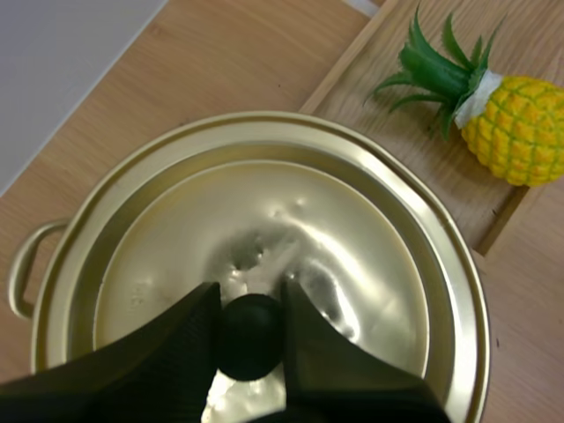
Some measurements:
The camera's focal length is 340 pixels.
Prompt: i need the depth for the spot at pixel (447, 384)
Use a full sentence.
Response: By my estimate, the spot at pixel (447, 384) is 12.5 centimetres from the camera.

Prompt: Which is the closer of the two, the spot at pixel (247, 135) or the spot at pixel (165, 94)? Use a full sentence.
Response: Weighing the spot at pixel (247, 135) against the spot at pixel (165, 94) for camera distance, the nearer is the spot at pixel (247, 135).

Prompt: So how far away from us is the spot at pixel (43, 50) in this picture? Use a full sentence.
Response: In this image, the depth of the spot at pixel (43, 50) is roughly 27.2 centimetres.

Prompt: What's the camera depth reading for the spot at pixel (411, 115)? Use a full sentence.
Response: The spot at pixel (411, 115) is at a depth of 24.5 centimetres.

